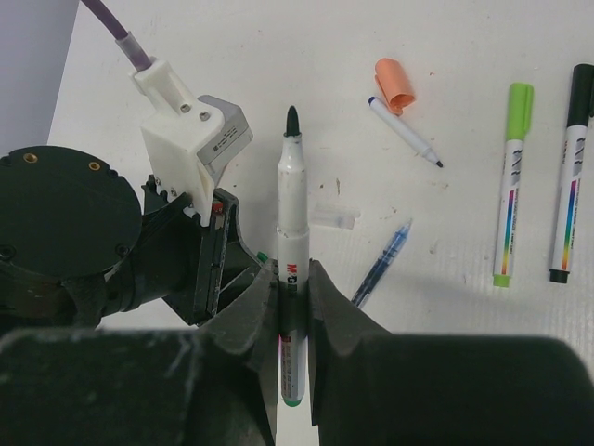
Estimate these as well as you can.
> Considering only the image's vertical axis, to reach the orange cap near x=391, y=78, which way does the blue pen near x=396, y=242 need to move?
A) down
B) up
B) up
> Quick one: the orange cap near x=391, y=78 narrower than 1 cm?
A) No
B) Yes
A) No
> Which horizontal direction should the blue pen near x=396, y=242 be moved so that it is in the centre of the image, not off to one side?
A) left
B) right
A) left
